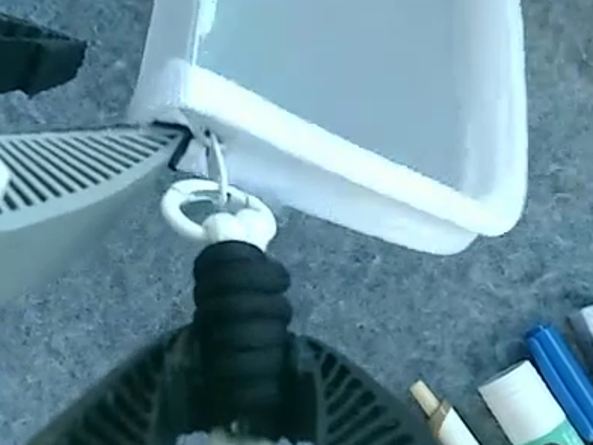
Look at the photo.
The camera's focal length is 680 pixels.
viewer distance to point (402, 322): 24.6cm
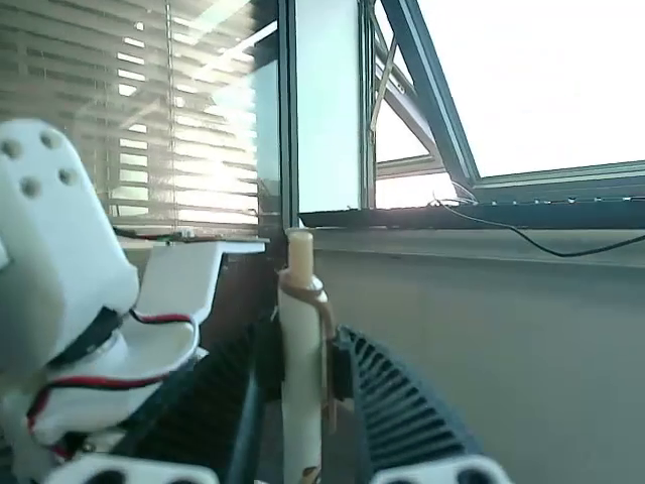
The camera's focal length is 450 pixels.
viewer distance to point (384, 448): 8.1cm
